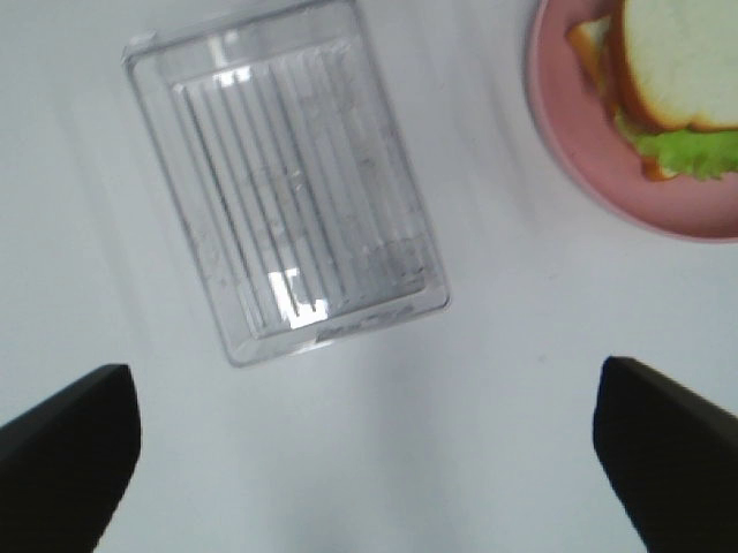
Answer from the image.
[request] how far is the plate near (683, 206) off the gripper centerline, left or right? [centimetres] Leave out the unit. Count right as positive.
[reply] +20.1
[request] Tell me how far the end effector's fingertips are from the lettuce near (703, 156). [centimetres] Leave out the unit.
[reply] 30.9
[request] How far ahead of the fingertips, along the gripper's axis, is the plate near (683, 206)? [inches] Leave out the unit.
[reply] 9.5
